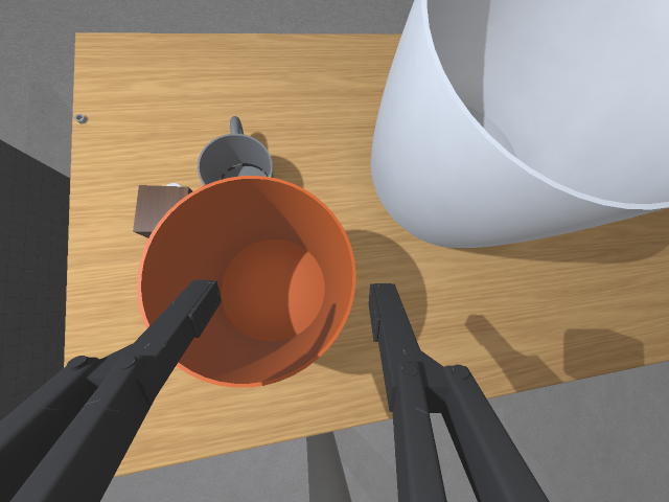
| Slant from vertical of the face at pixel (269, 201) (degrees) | 1° |
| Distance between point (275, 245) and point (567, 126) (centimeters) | 38.1 centimeters |
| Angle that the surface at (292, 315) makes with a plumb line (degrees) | 90° |
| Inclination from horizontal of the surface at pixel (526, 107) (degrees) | 82° |
